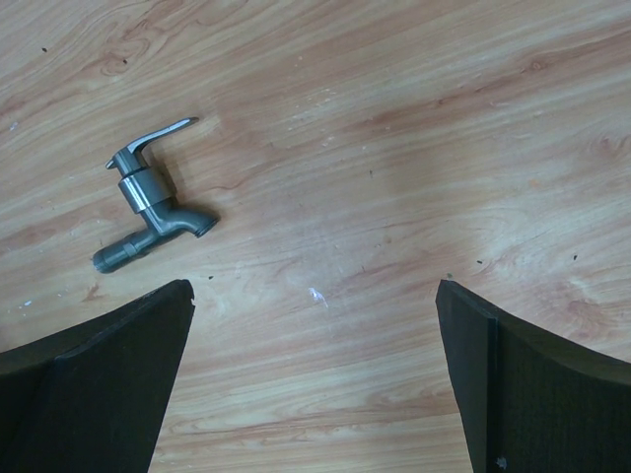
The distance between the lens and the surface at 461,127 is 0.247 m.
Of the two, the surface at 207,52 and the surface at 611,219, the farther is the surface at 207,52.
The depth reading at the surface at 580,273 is 0.242 m.
